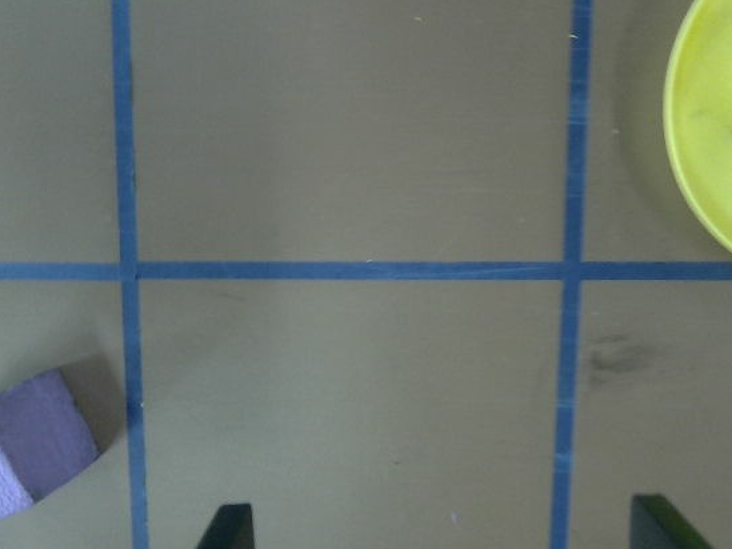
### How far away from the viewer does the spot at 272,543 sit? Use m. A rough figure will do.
Roughly 0.38 metres

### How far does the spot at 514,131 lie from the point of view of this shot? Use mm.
Roughly 338 millimetres

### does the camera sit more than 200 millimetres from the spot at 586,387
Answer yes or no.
Yes

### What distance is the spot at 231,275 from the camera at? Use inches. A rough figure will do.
Roughly 14 inches

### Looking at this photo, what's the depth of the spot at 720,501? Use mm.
Roughly 354 millimetres

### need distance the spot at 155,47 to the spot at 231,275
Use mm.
Roughly 134 millimetres

